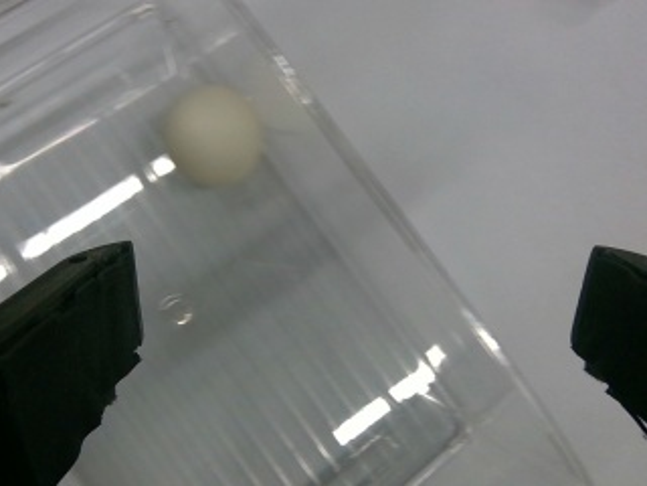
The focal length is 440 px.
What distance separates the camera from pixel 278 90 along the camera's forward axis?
20.9 cm

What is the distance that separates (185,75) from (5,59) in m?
0.081

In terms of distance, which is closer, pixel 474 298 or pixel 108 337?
pixel 108 337

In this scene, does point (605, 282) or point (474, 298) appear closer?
point (605, 282)

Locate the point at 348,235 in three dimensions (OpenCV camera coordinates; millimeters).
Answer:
(12, -3, 207)

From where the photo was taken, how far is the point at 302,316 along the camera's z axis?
7.94 inches

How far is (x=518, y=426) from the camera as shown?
20.9 cm

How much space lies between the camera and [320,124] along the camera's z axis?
0.210 meters

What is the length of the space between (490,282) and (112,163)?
0.186 metres

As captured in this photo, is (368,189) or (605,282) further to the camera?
(368,189)

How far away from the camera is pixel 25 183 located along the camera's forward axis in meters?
0.192

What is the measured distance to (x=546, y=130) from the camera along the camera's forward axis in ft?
0.736

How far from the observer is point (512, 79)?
0.224 metres

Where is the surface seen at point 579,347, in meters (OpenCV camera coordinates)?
(0.050, 0.020, 0.086)

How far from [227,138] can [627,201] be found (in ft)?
0.668

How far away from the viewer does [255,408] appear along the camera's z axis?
7.71 inches

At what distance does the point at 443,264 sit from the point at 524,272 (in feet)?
0.136
